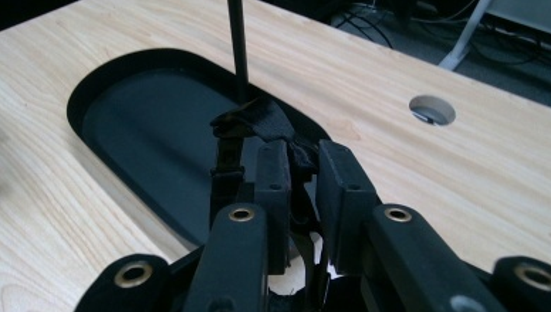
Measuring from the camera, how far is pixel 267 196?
0.251ft

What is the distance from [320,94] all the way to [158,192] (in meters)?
0.204

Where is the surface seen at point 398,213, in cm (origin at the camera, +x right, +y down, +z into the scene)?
(2.9, 1.4, 7.3)

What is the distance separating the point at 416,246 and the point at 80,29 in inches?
21.02

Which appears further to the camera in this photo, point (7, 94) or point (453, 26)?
point (453, 26)

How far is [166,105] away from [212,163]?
10.1cm

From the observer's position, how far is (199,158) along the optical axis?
293 millimetres

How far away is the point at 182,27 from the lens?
1.470 feet

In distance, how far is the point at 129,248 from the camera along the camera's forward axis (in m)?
0.238

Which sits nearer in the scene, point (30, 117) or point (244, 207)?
point (244, 207)

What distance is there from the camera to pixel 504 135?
1.043 ft

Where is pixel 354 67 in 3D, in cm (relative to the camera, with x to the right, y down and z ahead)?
(9.9, -11.2, 38.9)

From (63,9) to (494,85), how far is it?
1.636 metres

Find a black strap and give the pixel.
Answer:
[259,119]

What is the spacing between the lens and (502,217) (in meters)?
0.259

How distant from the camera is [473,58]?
1.539 meters

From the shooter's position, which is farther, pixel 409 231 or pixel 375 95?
pixel 375 95

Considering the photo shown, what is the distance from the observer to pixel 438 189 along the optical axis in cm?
27.5
